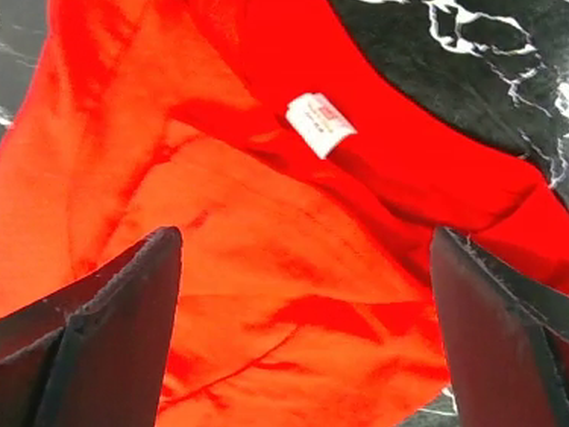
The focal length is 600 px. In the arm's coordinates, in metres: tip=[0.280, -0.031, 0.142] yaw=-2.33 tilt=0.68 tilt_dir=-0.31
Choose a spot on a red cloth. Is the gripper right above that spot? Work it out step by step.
Red cloth: at (191, 22)
Going straight down, the gripper lands at: (402, 138)
Error right in the image ≈ -0.098 m
Error up in the image ≈ 0.051 m
Image right, in the arm's axes = (cos(yaw), sin(yaw)) = (cos(-2.33), sin(-2.33)) = (-0.688, -0.725)
Image up, in the arm's axes = (-sin(yaw), cos(yaw)) = (0.725, -0.688)
Move = error right × image right + error up × image up = -0.098 × (-0.688, -0.725) + 0.051 × (0.725, -0.688) = (0.104, 0.036) m
Target = tip + move = (0.280, -0.031) + (0.104, 0.036) = (0.384, 0.005) m
Length of the move = √(0.104² + 0.036²) = 0.110 m
Lined up (within 0.02 m)? 0.110 ≥ 0.02, so no
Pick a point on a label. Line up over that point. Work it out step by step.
Label: at (316, 120)
Going straight down, the gripper lands at: (402, 138)
Error right in the image ≈ -0.037 m
Error up in the image ≈ 0.008 m
Image right, in the arm's axes = (cos(yaw), sin(yaw)) = (cos(-2.33), sin(-2.33)) = (-0.688, -0.725)
Image up, in the arm's axes = (-sin(yaw), cos(yaw)) = (0.725, -0.688)
Move = error right × image right + error up × image up = -0.037 × (-0.688, -0.725) + 0.008 × (0.725, -0.688) = (0.031, 0.021) m
Target = tip + move = (0.280, -0.031) + (0.031, 0.021) = (0.311, -0.010) m
Length of the move = √(0.031² + 0.021²) = 0.037 m
Lined up before the move (within 0.02 m)? 0.037 ≥ 0.02, so no
